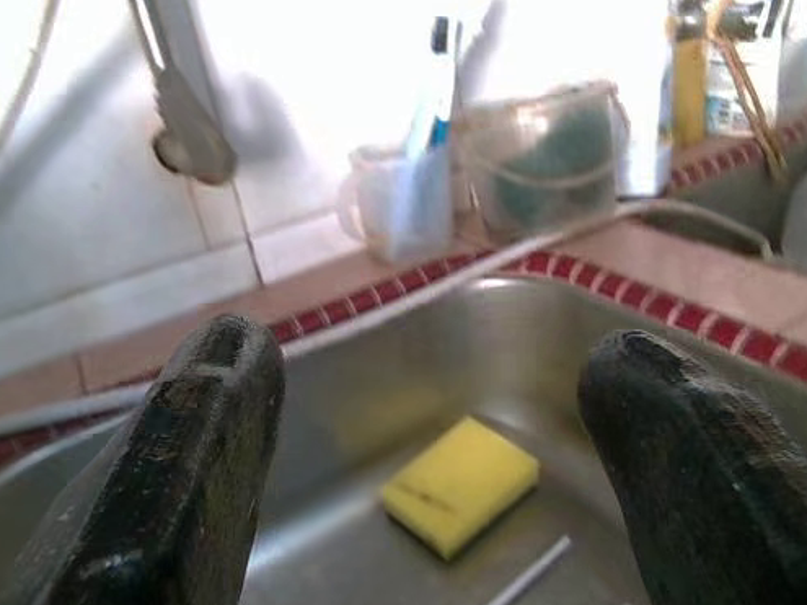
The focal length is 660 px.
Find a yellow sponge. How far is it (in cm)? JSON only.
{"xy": [471, 473], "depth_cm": 45.2}
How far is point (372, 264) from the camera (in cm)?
47.0
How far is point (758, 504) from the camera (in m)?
0.062
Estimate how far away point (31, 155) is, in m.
0.373
